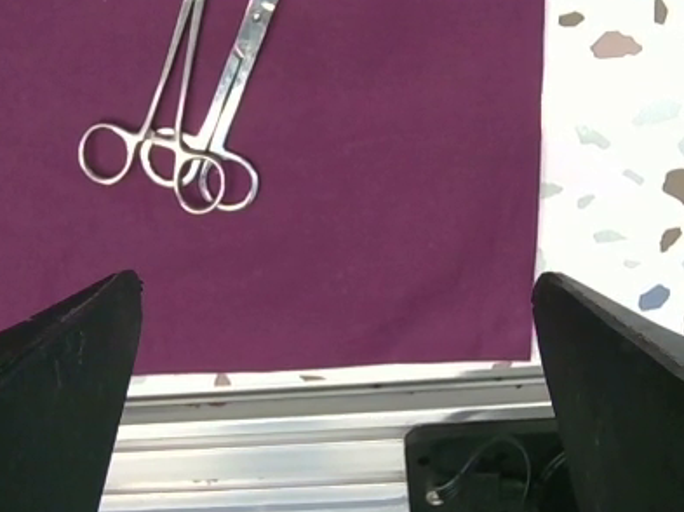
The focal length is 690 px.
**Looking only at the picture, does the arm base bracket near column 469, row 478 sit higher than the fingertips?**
No

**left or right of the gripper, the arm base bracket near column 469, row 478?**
Right

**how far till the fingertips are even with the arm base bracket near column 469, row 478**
3.9 cm

